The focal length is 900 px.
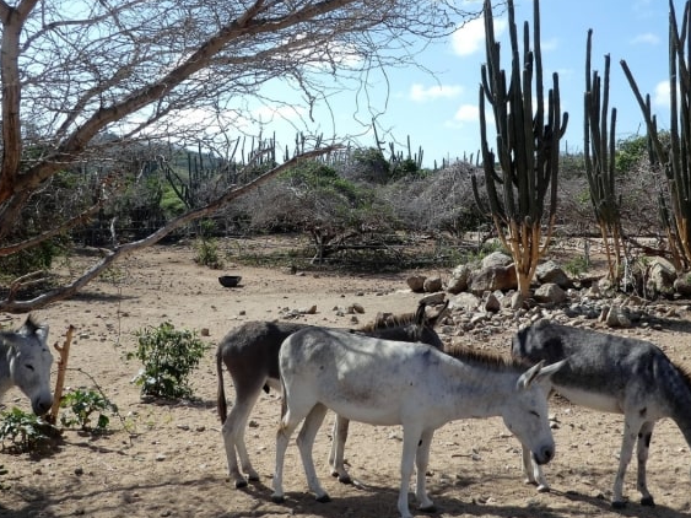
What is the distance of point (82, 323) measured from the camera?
15.4 meters

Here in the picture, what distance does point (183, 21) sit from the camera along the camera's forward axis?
5.37 meters

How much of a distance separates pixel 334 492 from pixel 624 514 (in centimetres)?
213

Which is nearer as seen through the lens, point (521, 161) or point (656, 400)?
point (656, 400)

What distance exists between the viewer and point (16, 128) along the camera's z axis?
520 centimetres

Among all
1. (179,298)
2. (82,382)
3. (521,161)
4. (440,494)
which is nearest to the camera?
(440,494)

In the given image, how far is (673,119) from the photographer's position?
17.4 meters

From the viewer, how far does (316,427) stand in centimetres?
697

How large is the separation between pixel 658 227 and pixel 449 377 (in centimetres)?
1552

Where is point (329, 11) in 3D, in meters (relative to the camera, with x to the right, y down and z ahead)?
(-0.10, -1.56, 5.63)

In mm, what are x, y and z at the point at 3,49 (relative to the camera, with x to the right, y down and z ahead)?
(-1777, -1094, 4794)

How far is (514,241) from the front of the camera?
16566 mm

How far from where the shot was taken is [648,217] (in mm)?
20823

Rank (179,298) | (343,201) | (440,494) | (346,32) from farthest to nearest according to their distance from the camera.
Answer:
(343,201) → (179,298) → (440,494) → (346,32)

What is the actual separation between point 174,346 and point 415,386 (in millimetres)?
4762

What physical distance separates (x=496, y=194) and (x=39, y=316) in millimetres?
8565

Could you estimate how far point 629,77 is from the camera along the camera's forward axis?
18507 millimetres

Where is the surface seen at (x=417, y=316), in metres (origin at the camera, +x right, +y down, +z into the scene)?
(0.63, 0.49, 7.82)

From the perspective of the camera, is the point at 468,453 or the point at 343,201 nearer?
the point at 468,453

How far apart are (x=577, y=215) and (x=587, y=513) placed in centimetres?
1687

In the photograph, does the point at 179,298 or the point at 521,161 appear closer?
the point at 521,161

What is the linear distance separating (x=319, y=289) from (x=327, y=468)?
13.8 m

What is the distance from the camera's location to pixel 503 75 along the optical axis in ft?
53.6
